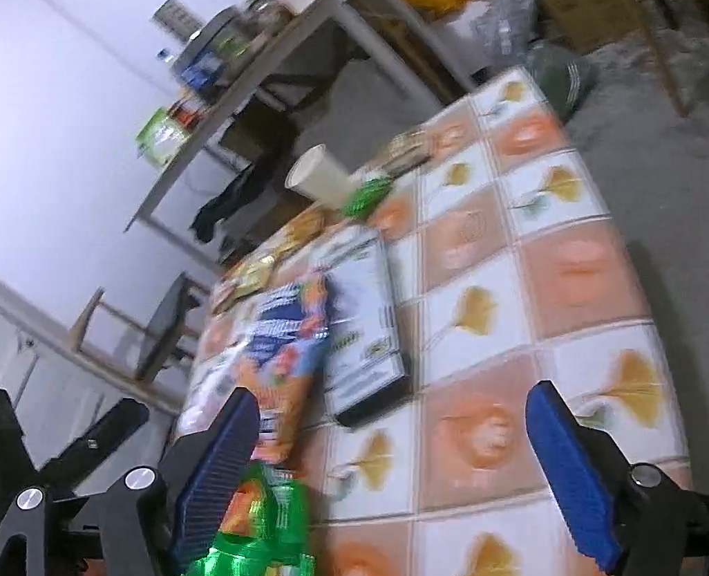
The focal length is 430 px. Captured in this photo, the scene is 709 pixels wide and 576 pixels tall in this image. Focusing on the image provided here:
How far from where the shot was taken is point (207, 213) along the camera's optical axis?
5.396 ft

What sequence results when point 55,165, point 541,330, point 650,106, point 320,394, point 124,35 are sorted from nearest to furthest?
point 541,330 → point 320,394 → point 650,106 → point 55,165 → point 124,35

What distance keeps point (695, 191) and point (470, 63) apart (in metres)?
1.168

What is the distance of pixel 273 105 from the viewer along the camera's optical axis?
2.264 m

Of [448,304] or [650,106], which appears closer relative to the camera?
[448,304]

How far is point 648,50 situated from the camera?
37.97 inches

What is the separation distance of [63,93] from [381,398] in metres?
2.711

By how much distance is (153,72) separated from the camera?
240.0 cm

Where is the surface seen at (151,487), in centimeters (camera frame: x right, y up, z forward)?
(-4.2, -4.0, 7.2)

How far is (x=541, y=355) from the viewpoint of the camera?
0.848 ft

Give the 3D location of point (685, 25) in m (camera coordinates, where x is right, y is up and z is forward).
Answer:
(1.055, 0.863, 0.867)

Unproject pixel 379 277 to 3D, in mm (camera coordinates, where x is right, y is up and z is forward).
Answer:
(23, 10, 405)

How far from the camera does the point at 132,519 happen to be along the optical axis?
0.208 ft

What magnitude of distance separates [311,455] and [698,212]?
84.3cm

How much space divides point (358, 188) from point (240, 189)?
1059 millimetres

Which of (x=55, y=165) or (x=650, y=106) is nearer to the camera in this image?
(x=650, y=106)

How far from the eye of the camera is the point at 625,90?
972 mm

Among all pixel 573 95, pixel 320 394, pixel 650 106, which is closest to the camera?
pixel 320 394

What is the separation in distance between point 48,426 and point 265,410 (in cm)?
192.0

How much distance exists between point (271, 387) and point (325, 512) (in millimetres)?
130

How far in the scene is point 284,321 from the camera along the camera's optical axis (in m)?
0.430

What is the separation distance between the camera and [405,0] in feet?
4.797
